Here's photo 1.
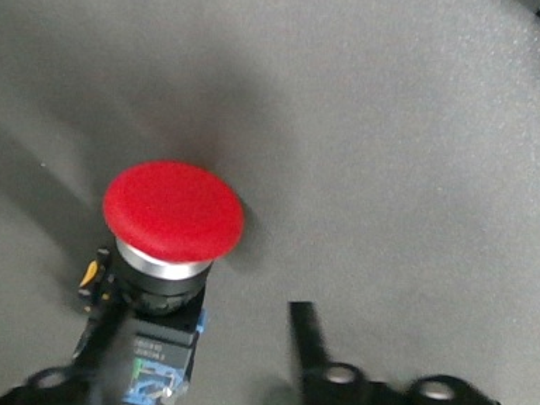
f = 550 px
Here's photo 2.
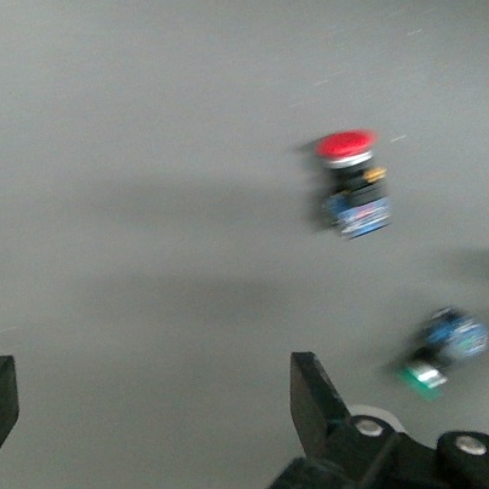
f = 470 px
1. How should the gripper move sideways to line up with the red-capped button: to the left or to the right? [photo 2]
right
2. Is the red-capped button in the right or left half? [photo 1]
left
